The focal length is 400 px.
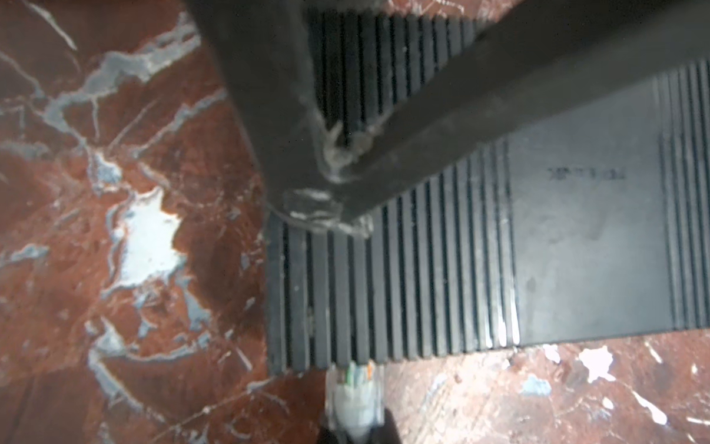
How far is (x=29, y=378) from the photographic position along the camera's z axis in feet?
0.295

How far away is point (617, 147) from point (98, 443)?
0.437 feet

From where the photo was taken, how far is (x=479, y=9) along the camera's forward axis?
4.39 inches

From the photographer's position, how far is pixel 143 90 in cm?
9.6

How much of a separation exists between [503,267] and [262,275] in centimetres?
5.6

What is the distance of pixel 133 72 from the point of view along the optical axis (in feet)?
0.313

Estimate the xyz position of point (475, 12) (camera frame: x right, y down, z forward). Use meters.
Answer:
(0.035, -0.057, 0.111)

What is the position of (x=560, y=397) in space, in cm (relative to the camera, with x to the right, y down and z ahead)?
(5.8, 4.6, 11.2)

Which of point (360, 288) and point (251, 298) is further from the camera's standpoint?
point (251, 298)

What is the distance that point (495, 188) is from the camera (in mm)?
82

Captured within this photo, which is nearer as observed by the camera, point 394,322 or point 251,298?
point 394,322

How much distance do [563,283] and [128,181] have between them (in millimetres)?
100

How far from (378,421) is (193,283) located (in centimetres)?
5.2

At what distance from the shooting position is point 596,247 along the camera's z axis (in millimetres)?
86

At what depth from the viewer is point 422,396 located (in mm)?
105

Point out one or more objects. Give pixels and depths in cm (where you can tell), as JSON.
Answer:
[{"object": "black ribbed switch", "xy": [587, 244], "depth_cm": 8.6}, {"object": "clear plug", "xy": [352, 395]}]

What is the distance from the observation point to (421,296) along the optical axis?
7.8 cm
